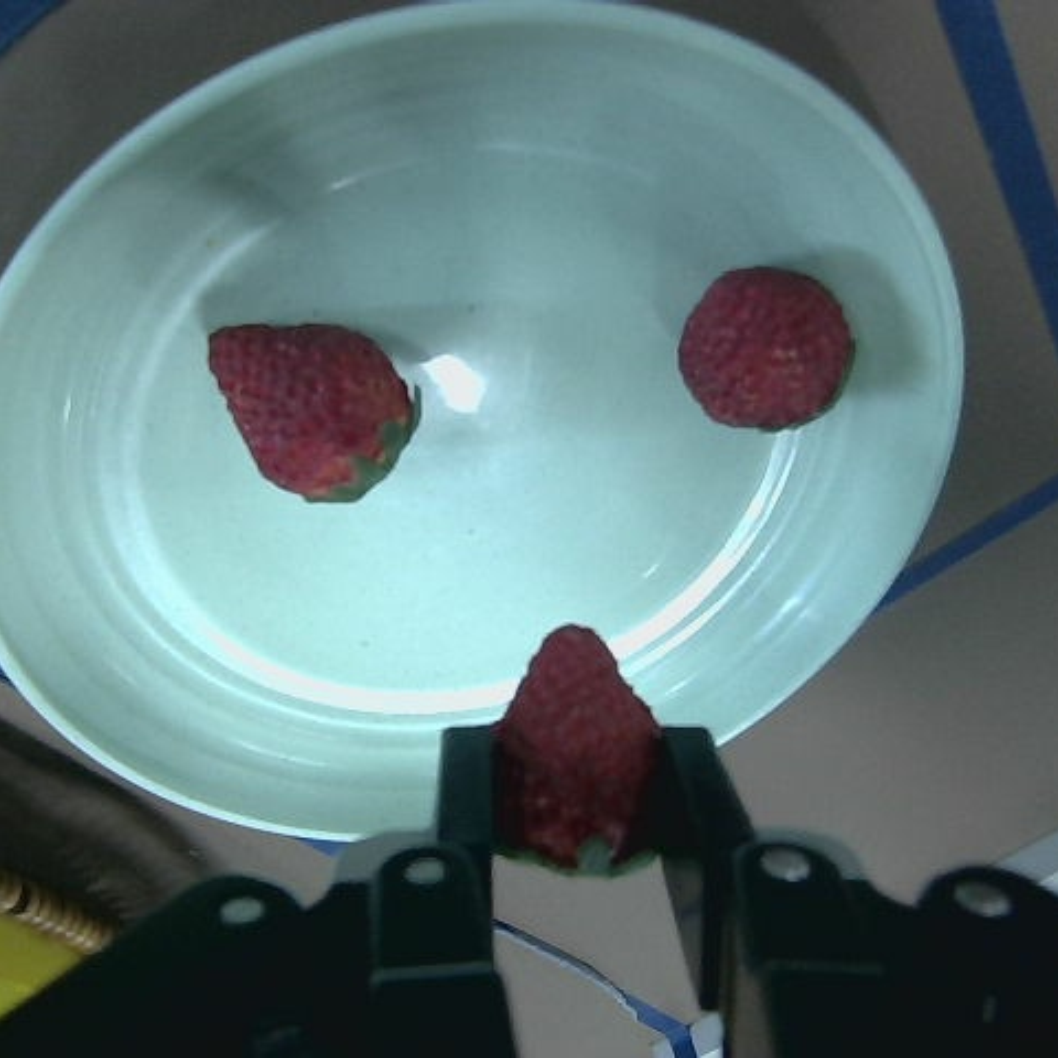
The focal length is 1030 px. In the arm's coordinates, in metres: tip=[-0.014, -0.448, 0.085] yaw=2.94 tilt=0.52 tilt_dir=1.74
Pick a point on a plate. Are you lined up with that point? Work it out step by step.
Plate: pixel (505, 188)
Going straight down, the gripper lands at: (487, 474)
Error right in the picture ~ 0.005 m
Error up in the picture ~ 0.063 m
Picture right, in the arm's axes = (cos(yaw), sin(yaw)) = (cos(2.94), sin(2.94)) = (-0.980, 0.200)
Picture up, in the arm's axes = (-sin(yaw), cos(yaw)) = (-0.200, -0.980)
Move = error right * picture right + error up * picture up = 0.005 * (-0.980, 0.200) + 0.063 * (-0.200, -0.980) = (-0.018, -0.061) m
Goal = tip + move = (-0.014, -0.448) + (-0.018, -0.061) = (-0.032, -0.509) m
Distance to move = sqrt((-0.018)**2 + (-0.061)**2) = 0.064 m
Lined up (within 0.02 m)? 0.064 >= 0.02, so no
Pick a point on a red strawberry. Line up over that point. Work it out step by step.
Red strawberry: pixel (320, 402)
Going straight down, the gripper lands at: (487, 474)
Error right in the picture ~ -0.031 m
Error up in the picture ~ 0.037 m
Picture right, in the arm's axes = (cos(yaw), sin(yaw)) = (cos(2.94), sin(2.94)) = (-0.980, 0.200)
Picture up, in the arm's axes = (-sin(yaw), cos(yaw)) = (-0.200, -0.980)
Move = error right * picture right + error up * picture up = -0.031 * (-0.980, 0.200) + 0.037 * (-0.200, -0.980) = (0.023, -0.042) m
Goal = tip + move = (-0.014, -0.448) + (0.023, -0.042) = (0.009, -0.490) m
Distance to move = sqrt(0.023**2 + (-0.042)**2) = 0.048 m
Lined up to begin with (within 0.02 m)? 0.048 >= 0.02, so no
